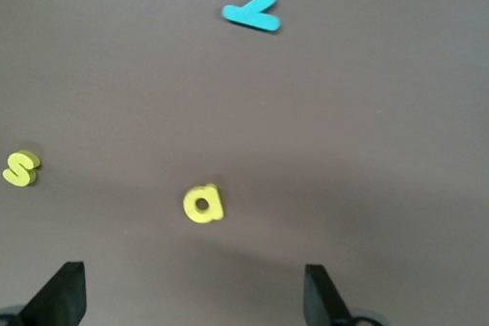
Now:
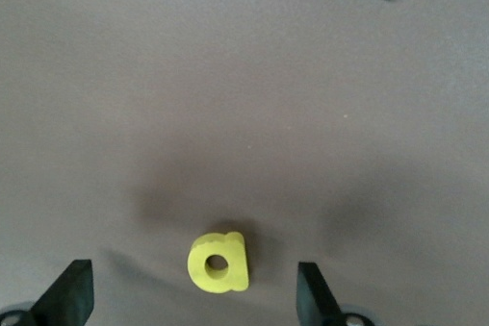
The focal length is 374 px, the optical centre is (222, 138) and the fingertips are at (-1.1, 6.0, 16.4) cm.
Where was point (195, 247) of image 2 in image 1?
[187, 195]
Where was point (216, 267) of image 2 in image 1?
[201, 206]
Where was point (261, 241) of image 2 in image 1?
[227, 187]
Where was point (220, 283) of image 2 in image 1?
[205, 216]
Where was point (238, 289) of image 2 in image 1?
[217, 219]
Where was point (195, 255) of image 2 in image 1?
[188, 200]
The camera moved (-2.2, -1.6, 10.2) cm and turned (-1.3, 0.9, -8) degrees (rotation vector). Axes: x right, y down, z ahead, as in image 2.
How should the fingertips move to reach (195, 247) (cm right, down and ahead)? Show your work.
In image 1: (187, 195)
Lens distortion: small
Corrected for the turn = (187, 195) rotated by (1.3, -0.9, 8) degrees = (174, 181)
Disparity in y = 181 - 247 = -66 px
Pixels from centre = 181 - 138 = 43 px
Depth = (focal length * move down - pixels from centre * move ahead) / disparity = (374 * (-1.6) - 43 * 10.2) / (-66) = (-598.4 - 438.6) / (-66) = -1037 / (-66) = 15.7 cm
Right of the camera = (x - centre x) * depth / focal length = (195 - 222) * 15.7 / 374 = -1.1 cm
Down from the camera = (y - centre y) * depth / focal length = (247 - 138) * 15.7 / 374 = 4.6 cm
Offset = (right, down, depth) - fingertips = (-1.1, 4.6, 15.7) - (-1.1, 6.0, 16.4) = (0.0, -1.4, -0.7) cm
Would the fingertips close on that exact spot? maybe
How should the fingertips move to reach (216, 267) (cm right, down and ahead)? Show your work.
In image 1: (201, 206)
Lens distortion: small
Corrected for the turn = (201, 206) rotated by (1.3, -0.9, 8) degrees = (187, 193)
Disparity in y = 193 - 267 = -74 px
Pixels from centre = 193 - 138 = 55 px
Depth = (focal length * move down - pixels from centre * move ahead) / disparity = (374 * (-1.6) - 55 * 10.2) / (-74) = (-598.4 - 561) / (-74) = -1159.4 / (-74) = 15.7 cm
Right of the camera = (x - centre x) * depth / focal length = (216 - 222) * 15.7 / 374 = -0.3 cm
Down from the camera = (y - centre y) * depth / focal length = (267 - 138) * 15.7 / 374 = 5.4 cm
Offset = (right, down, depth) - fingertips = (-0.3, 5.4, 15.7) - (-1.1, 6.0, 16.4) = (0.8, -0.6, -0.7) cm
Would the fingertips close on that exact spot? yes
